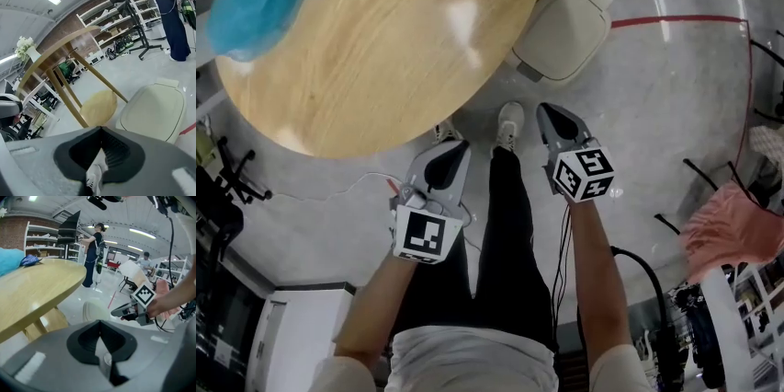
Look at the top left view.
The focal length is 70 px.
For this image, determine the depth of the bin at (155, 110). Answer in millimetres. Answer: I'd estimate 211 millimetres.
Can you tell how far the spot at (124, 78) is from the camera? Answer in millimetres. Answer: Somewhere near 1152 millimetres.
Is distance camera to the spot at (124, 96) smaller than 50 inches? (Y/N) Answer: Y
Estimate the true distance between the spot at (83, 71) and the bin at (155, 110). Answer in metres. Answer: That's roughly 3.355 metres.
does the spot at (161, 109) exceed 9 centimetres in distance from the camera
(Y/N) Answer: Y
